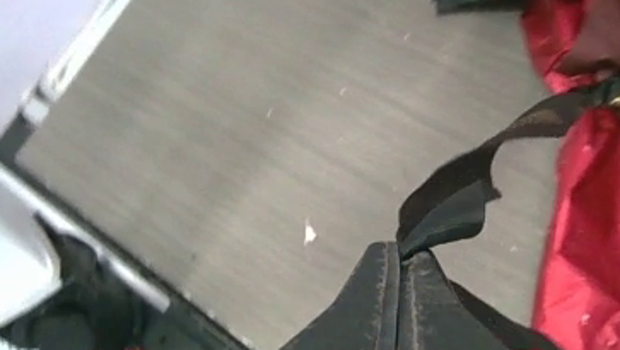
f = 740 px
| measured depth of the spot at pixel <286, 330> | 58.1 centimetres |
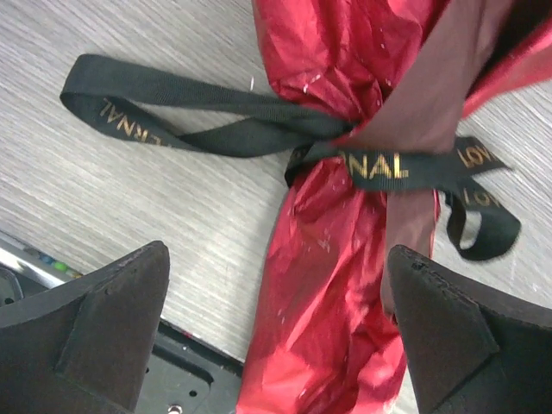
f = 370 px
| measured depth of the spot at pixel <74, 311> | 8.4 centimetres |
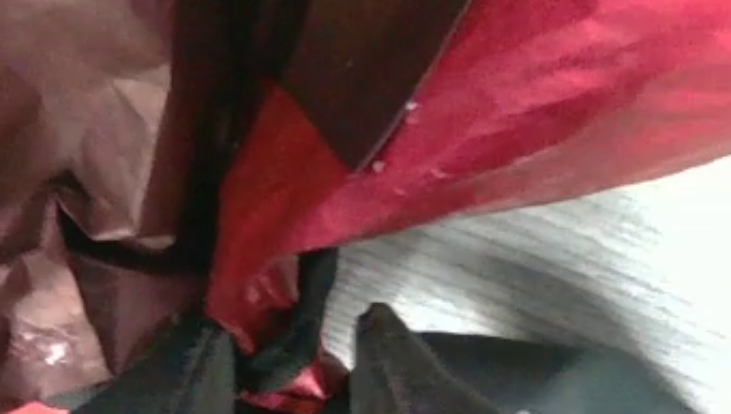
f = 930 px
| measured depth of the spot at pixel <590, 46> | 10.9 centimetres |
